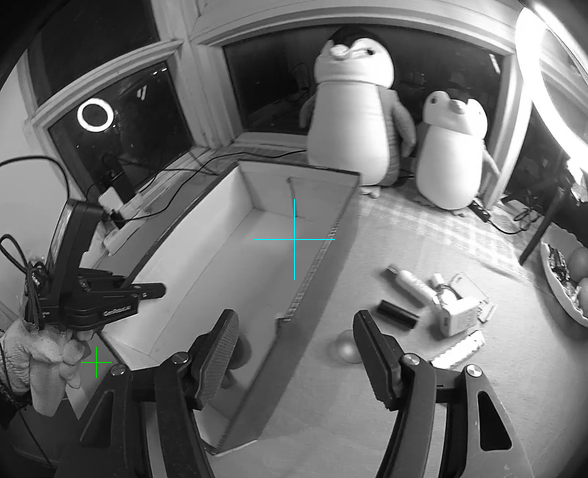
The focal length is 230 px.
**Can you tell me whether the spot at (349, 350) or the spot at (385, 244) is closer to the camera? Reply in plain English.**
I'd say the spot at (349, 350).

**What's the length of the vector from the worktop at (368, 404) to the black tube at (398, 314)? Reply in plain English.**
I get 4.2 inches.

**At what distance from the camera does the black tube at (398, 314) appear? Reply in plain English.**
Maybe 9.2 inches.

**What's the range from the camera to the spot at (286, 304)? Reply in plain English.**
The camera is 10.9 inches from the spot at (286, 304).

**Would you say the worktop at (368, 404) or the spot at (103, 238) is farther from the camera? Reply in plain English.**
Looks like the spot at (103, 238).

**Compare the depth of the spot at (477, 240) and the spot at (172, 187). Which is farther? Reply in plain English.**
The spot at (172, 187), it's more distant.

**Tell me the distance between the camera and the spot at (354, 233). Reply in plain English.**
About 12.3 inches.

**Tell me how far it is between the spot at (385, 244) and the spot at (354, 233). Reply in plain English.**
approx 2.0 inches

